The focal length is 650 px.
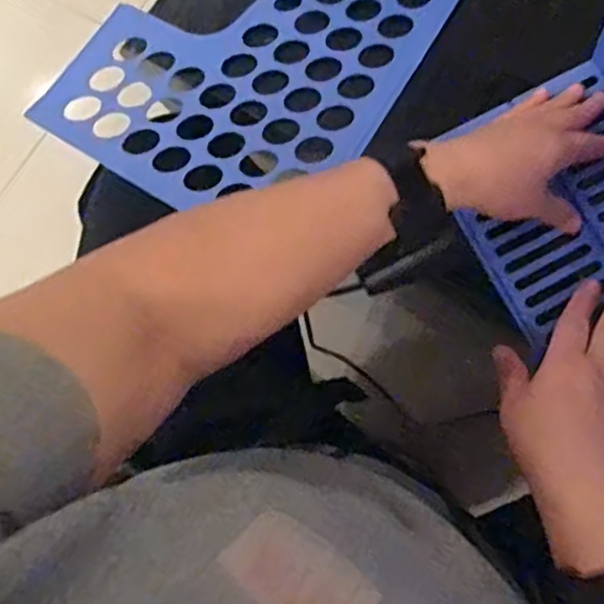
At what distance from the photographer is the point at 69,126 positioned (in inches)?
21.05

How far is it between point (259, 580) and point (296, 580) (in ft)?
0.045

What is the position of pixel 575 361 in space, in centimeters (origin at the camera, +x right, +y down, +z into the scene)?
(16.8, 3.6, 38.8)

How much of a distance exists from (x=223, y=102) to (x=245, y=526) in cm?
35.2

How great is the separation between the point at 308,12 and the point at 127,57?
156 millimetres

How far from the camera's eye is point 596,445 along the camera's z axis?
0.360m

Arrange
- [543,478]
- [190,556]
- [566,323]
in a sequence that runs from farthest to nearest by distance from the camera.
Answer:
[566,323] → [543,478] → [190,556]

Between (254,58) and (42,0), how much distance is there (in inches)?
67.90

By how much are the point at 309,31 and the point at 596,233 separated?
0.275 metres

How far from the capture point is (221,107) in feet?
1.666

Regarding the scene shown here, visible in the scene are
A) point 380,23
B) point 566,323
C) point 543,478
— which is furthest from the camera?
point 380,23

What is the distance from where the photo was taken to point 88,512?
9.18 inches

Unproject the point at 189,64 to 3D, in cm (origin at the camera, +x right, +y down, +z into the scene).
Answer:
(-8.9, -19.2, 51.5)

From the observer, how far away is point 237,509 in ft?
0.838

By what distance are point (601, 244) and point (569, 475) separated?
0.168 m

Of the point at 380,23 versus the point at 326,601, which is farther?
the point at 380,23

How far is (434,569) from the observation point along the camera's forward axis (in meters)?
0.300

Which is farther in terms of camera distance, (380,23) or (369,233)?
(380,23)

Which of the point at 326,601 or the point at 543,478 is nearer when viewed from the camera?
the point at 326,601

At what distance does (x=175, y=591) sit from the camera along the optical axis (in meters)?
0.216

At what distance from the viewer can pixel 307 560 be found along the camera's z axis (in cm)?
24.7

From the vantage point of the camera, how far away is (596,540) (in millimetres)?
334

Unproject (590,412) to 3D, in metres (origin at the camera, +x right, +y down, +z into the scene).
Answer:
(0.169, 0.063, 0.369)
